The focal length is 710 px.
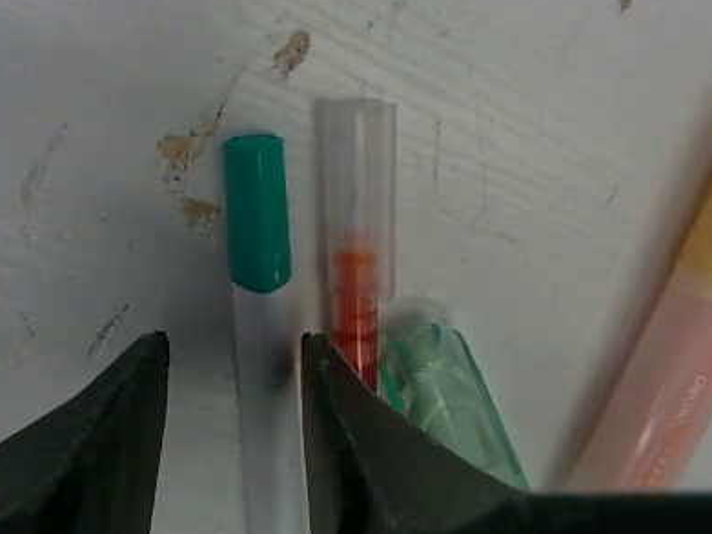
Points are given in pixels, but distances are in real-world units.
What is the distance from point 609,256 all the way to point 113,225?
112 millimetres

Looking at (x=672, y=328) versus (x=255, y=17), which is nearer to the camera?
(x=255, y=17)

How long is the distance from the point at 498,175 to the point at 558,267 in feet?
0.090

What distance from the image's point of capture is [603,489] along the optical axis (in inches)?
7.04

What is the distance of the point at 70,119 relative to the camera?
0.434 feet

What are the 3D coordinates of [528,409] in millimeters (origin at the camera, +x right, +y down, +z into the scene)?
(42, 34, 179)

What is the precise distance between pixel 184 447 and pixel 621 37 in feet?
0.431

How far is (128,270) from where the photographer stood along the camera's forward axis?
14.5 cm

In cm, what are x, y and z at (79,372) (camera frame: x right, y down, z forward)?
(-6.0, 2.3, 15.0)

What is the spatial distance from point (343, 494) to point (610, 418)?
0.120 meters

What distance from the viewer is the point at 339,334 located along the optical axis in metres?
0.155

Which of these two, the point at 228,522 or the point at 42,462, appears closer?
the point at 42,462

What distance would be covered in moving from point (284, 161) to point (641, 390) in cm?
9.8

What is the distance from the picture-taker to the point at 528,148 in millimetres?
157

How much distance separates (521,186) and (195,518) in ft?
0.354

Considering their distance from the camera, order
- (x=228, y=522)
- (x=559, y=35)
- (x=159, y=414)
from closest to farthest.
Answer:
(x=159, y=414)
(x=559, y=35)
(x=228, y=522)

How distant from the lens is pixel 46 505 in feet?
0.218

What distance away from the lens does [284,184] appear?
5.55 inches

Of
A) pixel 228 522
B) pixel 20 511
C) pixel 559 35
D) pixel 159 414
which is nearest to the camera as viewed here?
pixel 20 511

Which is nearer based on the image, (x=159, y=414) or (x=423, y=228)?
(x=159, y=414)

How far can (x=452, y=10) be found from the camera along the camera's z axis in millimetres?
143

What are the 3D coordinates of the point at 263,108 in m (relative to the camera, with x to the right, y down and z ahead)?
(-0.019, -0.032, 0.140)

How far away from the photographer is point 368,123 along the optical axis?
142mm
